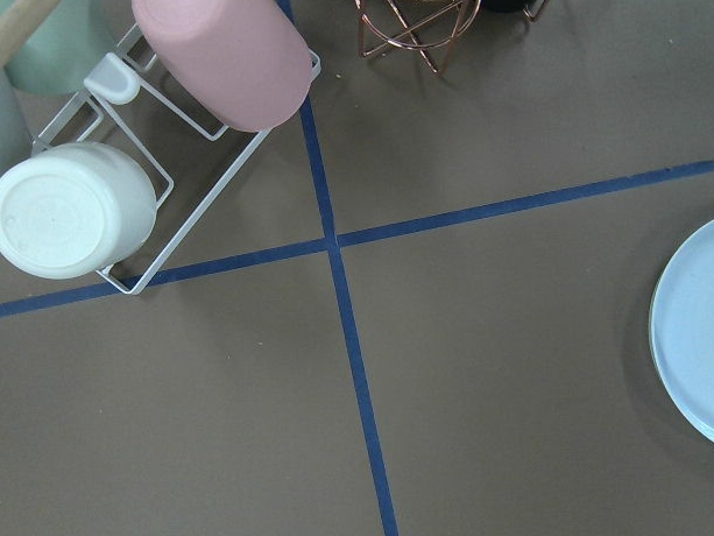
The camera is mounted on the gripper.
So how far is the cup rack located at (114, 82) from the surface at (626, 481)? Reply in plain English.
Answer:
~42.2 cm
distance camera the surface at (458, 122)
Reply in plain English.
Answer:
The depth is 42.0 cm.
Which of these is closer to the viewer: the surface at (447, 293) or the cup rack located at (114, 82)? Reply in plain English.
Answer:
The cup rack located at (114, 82) is the nearer one.
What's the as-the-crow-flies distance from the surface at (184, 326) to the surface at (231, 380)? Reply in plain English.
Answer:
About 5.3 cm apart.
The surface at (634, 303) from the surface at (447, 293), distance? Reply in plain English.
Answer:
Estimated: 14.1 cm.
